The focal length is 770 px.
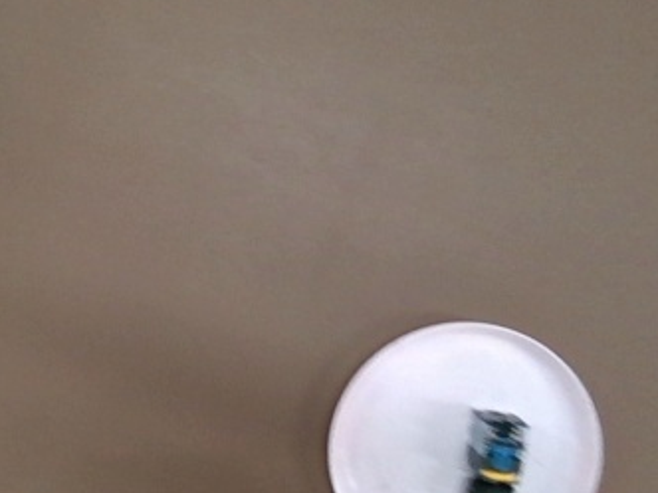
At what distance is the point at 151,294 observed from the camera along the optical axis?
544 millimetres

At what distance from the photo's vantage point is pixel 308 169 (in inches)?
21.62

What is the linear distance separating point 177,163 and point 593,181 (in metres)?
0.289

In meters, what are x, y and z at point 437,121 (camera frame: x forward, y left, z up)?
(0.554, -0.072, 0.085)

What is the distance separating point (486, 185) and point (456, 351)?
118 mm

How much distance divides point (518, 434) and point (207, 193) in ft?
0.884

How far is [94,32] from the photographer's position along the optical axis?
538mm

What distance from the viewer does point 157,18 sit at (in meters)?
0.541

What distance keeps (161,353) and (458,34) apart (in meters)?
0.304

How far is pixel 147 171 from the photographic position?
54.2cm

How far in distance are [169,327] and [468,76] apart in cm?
27.3

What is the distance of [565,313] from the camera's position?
56.2cm

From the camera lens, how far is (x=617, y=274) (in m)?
0.564

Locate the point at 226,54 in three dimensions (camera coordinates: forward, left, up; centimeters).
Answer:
(54.4, 7.3, 13.4)

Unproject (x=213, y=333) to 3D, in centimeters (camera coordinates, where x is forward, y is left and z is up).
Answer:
(54.7, 8.4, -6.3)

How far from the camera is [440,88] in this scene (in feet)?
1.817

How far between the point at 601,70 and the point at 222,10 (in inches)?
10.30

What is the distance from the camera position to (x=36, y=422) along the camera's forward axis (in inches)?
21.24
